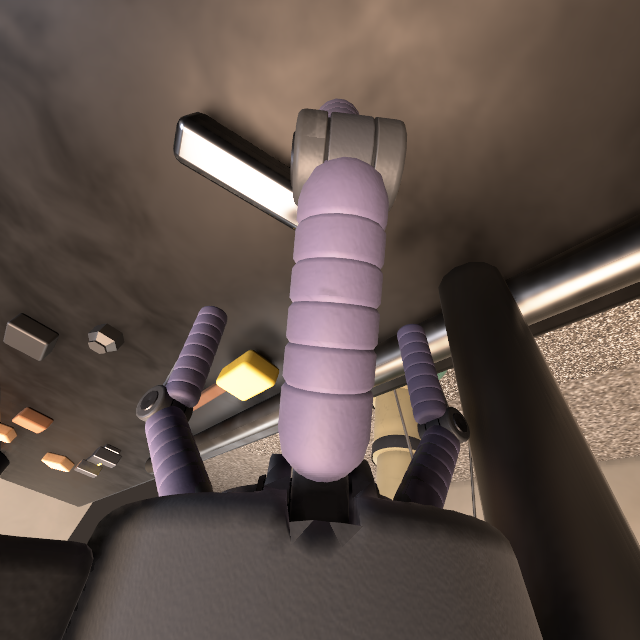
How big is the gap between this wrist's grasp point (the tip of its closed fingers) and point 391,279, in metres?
0.091

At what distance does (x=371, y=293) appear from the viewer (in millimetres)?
40

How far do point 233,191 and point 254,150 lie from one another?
24 mm

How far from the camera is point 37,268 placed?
0.859 ft

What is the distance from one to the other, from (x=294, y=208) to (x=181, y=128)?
0.065 m

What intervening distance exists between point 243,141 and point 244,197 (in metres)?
0.028

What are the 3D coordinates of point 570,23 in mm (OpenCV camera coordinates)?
(98, -116, 115)

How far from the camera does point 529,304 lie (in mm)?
172

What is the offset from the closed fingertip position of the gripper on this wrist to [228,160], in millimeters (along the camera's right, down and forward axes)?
(-46, -62, 19)

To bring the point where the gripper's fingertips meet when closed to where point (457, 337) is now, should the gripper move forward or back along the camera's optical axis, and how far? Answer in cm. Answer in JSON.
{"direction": "forward", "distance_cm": 2.5}

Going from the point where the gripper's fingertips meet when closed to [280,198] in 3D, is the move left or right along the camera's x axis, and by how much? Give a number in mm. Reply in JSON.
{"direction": "left", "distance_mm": 21}

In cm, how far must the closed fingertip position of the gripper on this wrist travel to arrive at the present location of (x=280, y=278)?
9.7

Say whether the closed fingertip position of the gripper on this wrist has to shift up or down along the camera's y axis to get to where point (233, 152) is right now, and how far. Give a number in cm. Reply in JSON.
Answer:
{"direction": "up", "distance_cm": 6.5}

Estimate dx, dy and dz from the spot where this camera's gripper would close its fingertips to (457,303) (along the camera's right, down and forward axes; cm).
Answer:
(7.9, 0.9, 3.9)

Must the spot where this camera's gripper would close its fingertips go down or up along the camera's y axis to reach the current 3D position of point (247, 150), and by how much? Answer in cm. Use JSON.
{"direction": "up", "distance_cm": 6.8}

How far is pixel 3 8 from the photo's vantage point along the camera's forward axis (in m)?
0.143

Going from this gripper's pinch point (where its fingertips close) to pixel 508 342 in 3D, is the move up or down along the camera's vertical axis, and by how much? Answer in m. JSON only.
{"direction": "down", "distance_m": 0.029}

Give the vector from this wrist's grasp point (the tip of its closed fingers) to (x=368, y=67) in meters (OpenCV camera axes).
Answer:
(0.022, -0.096, 0.004)

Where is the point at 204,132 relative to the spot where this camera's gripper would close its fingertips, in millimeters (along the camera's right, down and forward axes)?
(-56, -73, 14)

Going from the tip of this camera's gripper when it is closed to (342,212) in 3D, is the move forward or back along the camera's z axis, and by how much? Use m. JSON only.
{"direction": "back", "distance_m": 0.090}
